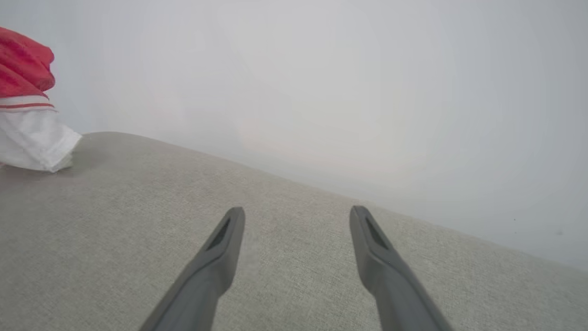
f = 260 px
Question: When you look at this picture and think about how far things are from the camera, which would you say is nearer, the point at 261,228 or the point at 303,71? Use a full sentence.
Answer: Between the point at 261,228 and the point at 303,71, the one that comes first in depth is the point at 261,228.

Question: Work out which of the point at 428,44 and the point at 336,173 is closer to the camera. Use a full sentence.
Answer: Checking the point at 428,44 against the point at 336,173, the one with less depth is the point at 428,44.

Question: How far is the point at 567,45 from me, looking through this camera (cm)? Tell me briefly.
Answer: The point at 567,45 is at a depth of 29.4cm.

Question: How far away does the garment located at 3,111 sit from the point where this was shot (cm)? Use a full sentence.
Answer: Measured from the camera, the garment located at 3,111 is 30.9cm away.

